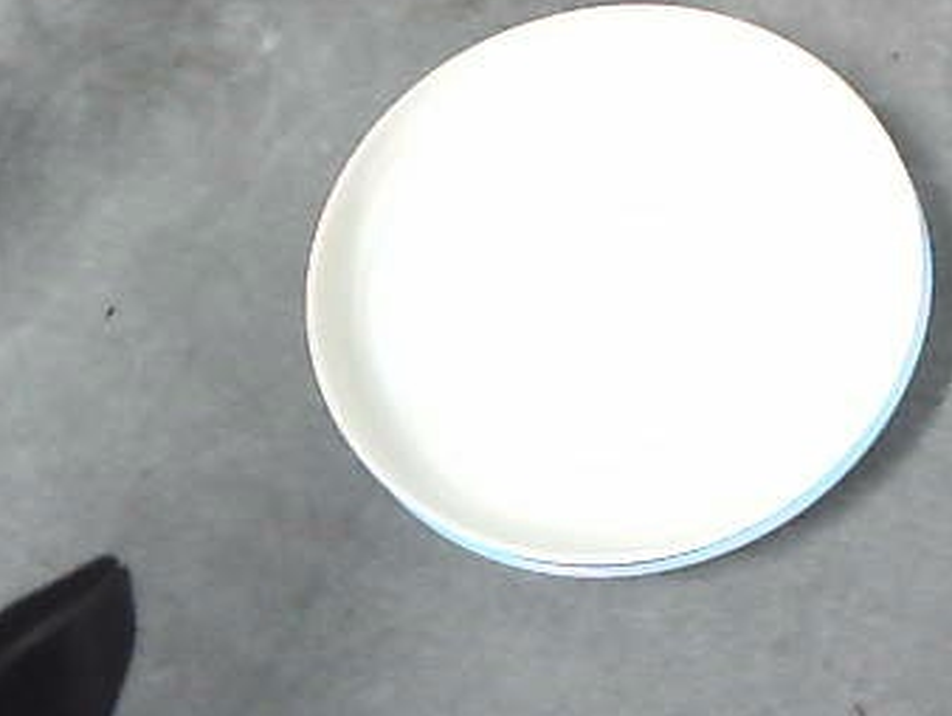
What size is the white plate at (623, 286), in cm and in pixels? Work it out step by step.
Physical size ≈ 20.2 cm
Edges: (404, 505), (836, 73)
Size in the image = sqrt((836 - 404)^2 + (505 - 73)^2) = 611 px
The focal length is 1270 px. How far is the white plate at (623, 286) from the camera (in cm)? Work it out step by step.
Distance from the camera = focal length * physical size / size in the image = 1270 * 20.2 / 611 = 42.0 cm
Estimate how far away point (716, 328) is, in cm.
42.6
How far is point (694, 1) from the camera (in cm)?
50.1
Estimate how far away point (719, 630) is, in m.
0.380
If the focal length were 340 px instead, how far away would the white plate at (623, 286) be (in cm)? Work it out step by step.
Distance from the camera = focal length * physical size / size in the image = 340 * 20.2 / 611 = 11.2 cm
